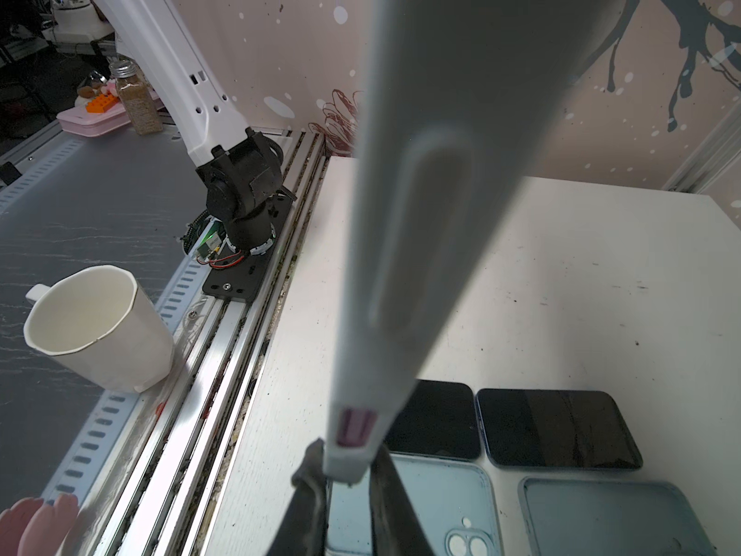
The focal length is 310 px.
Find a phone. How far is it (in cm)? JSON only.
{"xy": [542, 427], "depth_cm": 32.0}
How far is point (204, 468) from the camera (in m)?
0.305
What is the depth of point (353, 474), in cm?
7.6
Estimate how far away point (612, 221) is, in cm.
52.2
